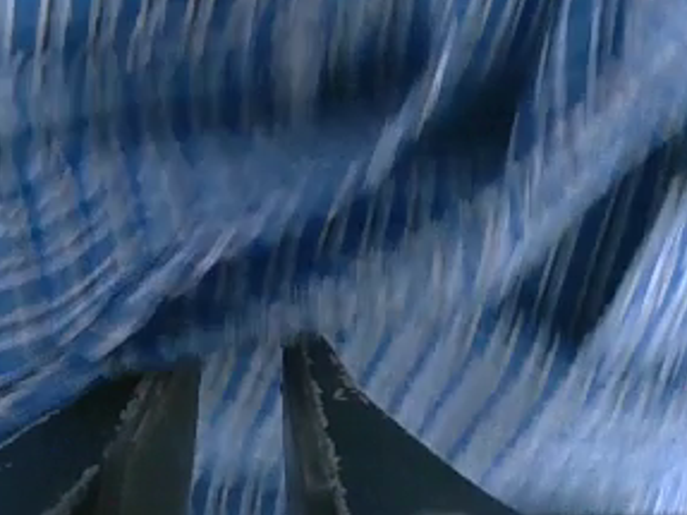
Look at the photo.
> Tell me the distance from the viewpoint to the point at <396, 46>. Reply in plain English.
In this image, the depth of the point at <396, 46> is roughly 16.8 cm.
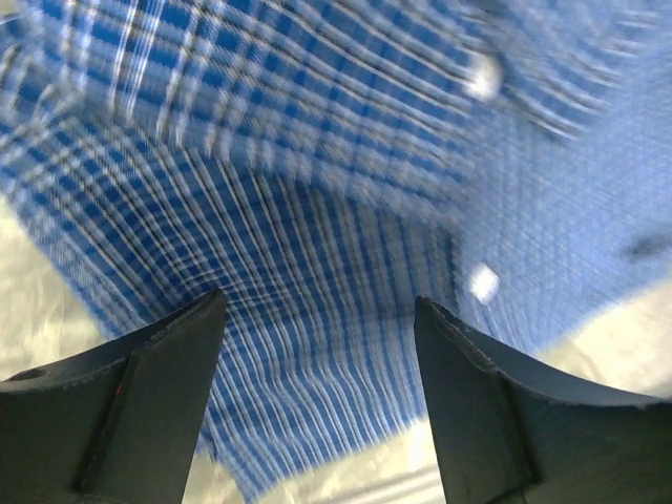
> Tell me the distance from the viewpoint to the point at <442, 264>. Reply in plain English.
In this image, the depth of the point at <442, 264> is roughly 18.7 cm.
